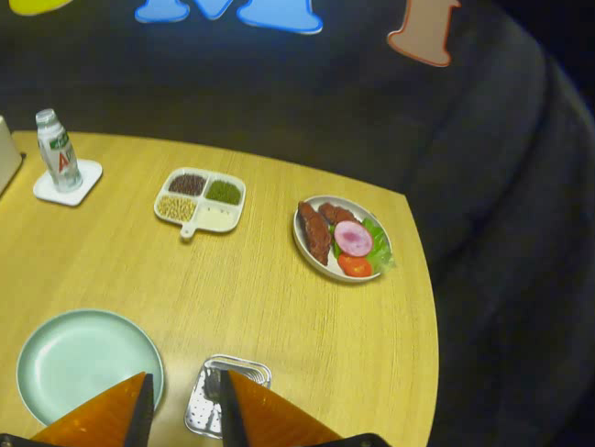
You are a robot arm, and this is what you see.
Q1. How far is the bottle seen at (58, 150) from me, looking through this camera in metres?
A1. 0.401

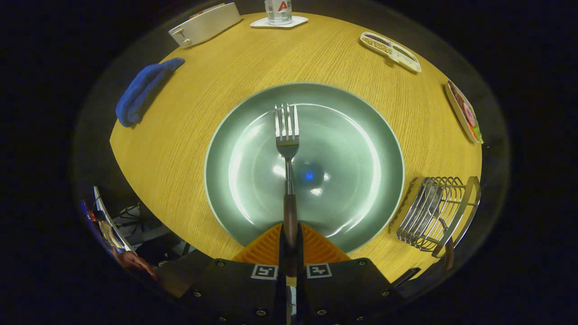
Q2. How far is the spot at pixel (394, 128) from me, looking through this camera in metres?
A2. 0.162

